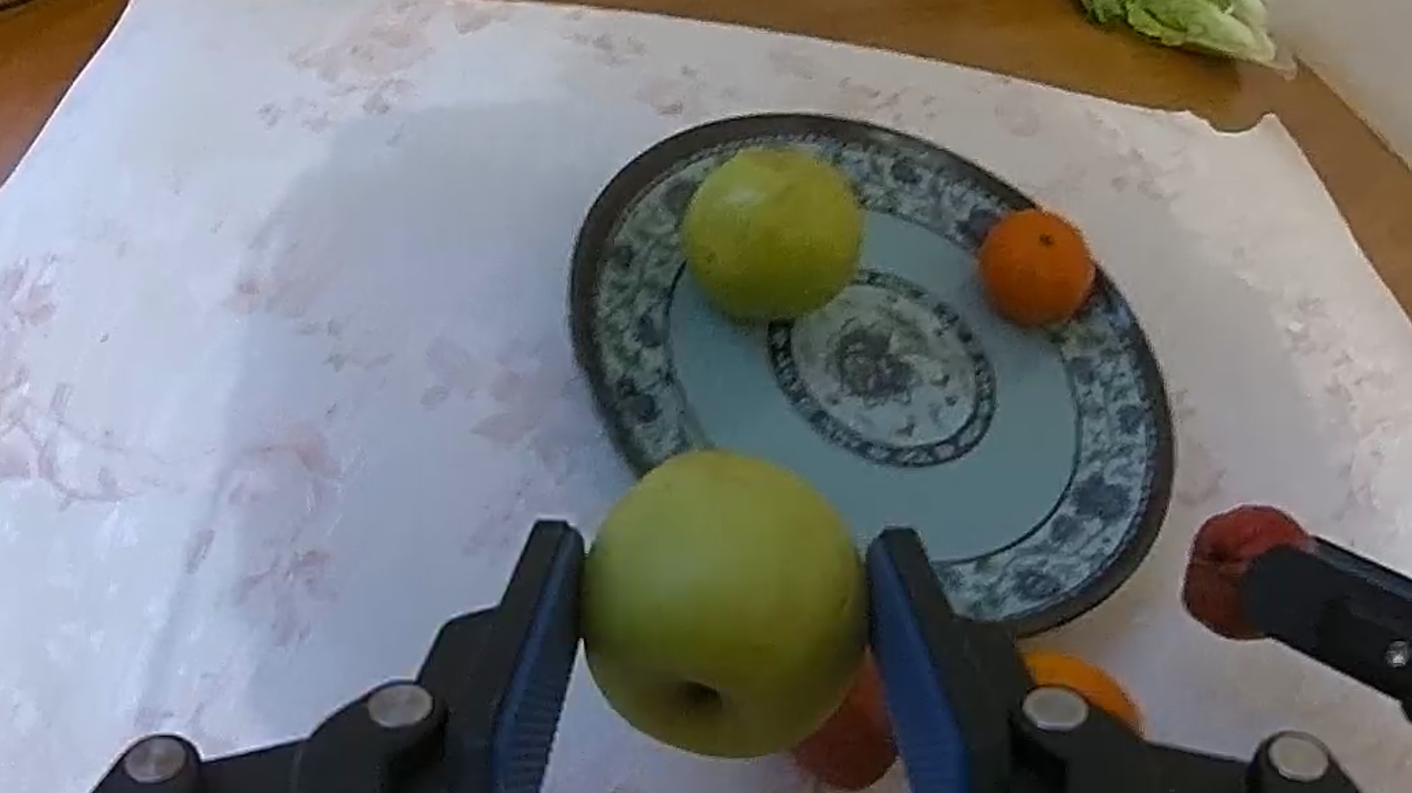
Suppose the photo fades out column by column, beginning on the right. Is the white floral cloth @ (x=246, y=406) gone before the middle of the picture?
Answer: no
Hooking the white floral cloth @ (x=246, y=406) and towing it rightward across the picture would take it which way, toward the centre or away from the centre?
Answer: toward the centre
